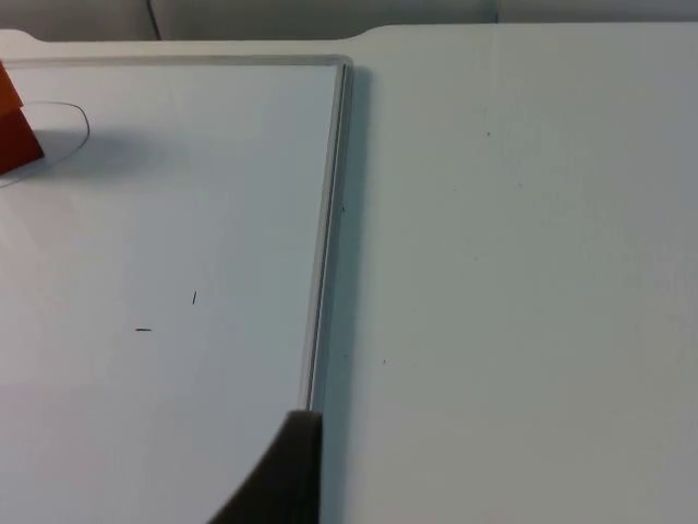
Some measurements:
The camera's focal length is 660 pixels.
Query: Distance of point (x=677, y=240) from the lens?
Result: 50.5cm.
Query: Which is the far one, point (x=107, y=86) or point (x=133, y=335)?
Result: Point (x=107, y=86).
Query: In this image, which is closer: point (x=344, y=262) or point (x=636, y=106)?
Result: Point (x=344, y=262).
Query: Let me know the depth of point (x=338, y=338).
Result: 46.2cm.
Query: For the log: distance between point (x=344, y=262) and point (x=338, y=338)?
Result: 7.2cm.
Query: i need the depth for point (x=469, y=257)
Result: 50.5cm.
